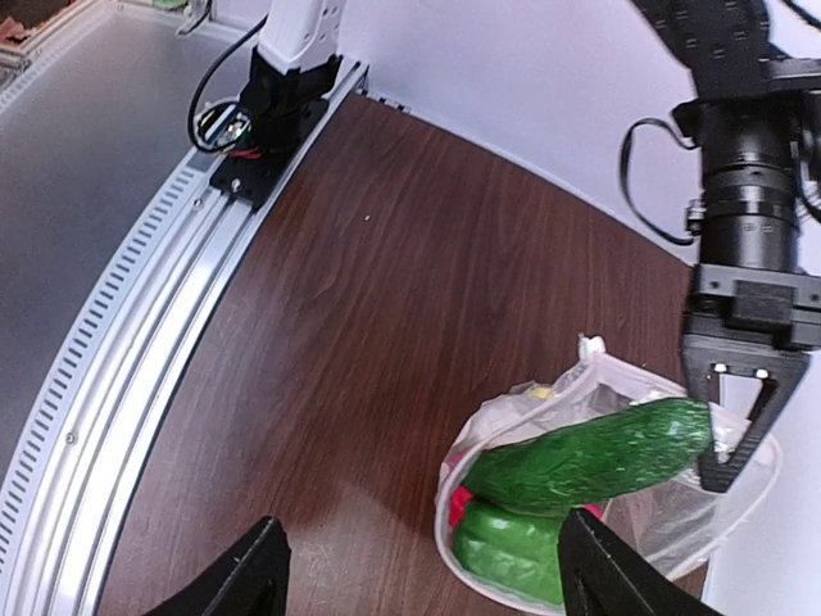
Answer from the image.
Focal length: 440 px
Operator: Please report the distance between the fingertips and the cucumber @ (x=617, y=454). Give it in inches.
Robot: 4.3
Operator: For alignment with the green pepper, how should the TCP move sideways and vertically in the tool frame? Give it in inches.
Robot: right by 2.0 and down by 5.1
Operator: In the approach direction, what's the distance between the fingertips and the green pepper? Give it in inches.
Robot: 3.3
